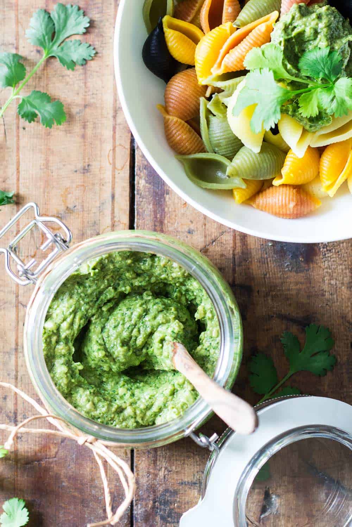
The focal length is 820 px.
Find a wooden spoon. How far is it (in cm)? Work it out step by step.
Location: (215, 394)
Edge pixels: (173, 350), (253, 430)
Apparent size = √((253 - 173)² + (430 - 350)²) = 113 px
True size ≈ 4.8 cm
Depth = focal length × true size / apparent size = 820 × 4.8 / 113 = 34.8 cm
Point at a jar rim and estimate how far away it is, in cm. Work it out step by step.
Location: (145, 246)
Edge pixels: (30, 374), (231, 292)
Apparent size = √((231 - 30)² + (374 - 292)²) = 217 px
True size ≈ 10.1 cm
Depth = focal length × true size / apparent size = 820 × 10.1 / 217 = 38.2 cm
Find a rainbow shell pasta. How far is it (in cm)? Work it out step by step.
Location: (285, 202)
Edge pixels: (249, 200), (321, 204)
Apparent size = √((321 - 249)² + (204 - 200)²) = 72 px
True size ≈ 3.4 cm
Depth = focal length × true size / apparent size = 820 × 3.4 / 72 = 38.7 cm
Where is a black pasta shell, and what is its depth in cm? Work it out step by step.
Location: (159, 54)
Edge pixels: (159, 19), (167, 82)
Apparent size = √((167 - 159)² + (82 - 19)²) = 64 px
True size ≈ 3.0 cm
Depth = focal length × true size / apparent size = 820 × 3.0 / 64 = 38.4 cm
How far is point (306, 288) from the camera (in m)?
0.427
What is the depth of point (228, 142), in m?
0.392
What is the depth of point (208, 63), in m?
0.381
